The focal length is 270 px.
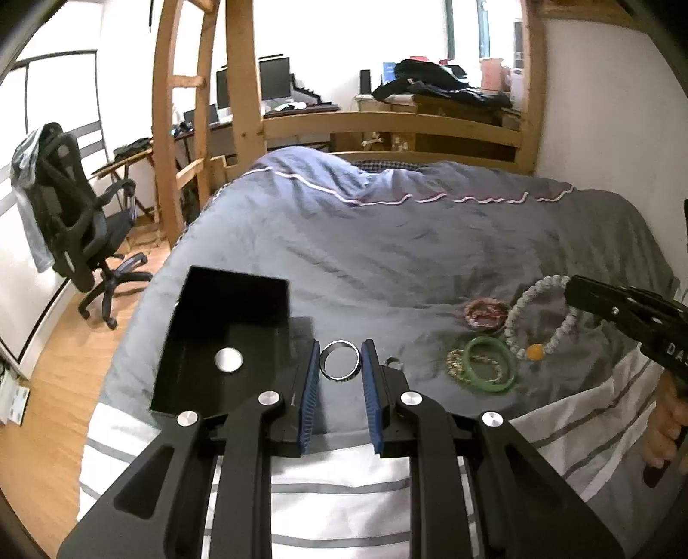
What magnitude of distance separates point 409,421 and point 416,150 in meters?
1.044

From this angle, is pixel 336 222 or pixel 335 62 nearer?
pixel 336 222

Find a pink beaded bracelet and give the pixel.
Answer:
[486, 312]

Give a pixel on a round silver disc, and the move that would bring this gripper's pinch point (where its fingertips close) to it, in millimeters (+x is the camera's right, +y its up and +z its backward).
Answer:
(229,359), offset (-123, -46, -137)

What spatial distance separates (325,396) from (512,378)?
21.5 centimetres

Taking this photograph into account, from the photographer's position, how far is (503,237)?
0.433m

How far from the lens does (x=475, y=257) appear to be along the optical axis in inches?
15.77

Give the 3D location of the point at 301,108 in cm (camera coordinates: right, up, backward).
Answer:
(-24.9, 110.0, -136.1)

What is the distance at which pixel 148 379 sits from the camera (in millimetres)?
206

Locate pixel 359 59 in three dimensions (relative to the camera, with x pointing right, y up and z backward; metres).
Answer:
(0.133, 1.651, -1.410)

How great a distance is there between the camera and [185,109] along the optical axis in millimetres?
1456

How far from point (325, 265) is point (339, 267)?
0.071ft

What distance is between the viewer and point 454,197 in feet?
1.848

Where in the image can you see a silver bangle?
(341, 366)

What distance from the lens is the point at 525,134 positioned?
76.3cm

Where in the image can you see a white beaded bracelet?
[538,314]

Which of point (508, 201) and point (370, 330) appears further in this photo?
point (508, 201)

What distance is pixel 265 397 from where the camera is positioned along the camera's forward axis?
0.077 m

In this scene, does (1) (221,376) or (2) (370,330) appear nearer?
(1) (221,376)

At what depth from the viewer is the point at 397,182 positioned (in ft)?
2.035

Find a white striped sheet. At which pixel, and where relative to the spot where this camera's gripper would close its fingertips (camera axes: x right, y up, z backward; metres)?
[344, 486], offset (0.003, -0.130, -0.043)

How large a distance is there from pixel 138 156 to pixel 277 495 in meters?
1.862

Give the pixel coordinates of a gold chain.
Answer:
(456, 366)
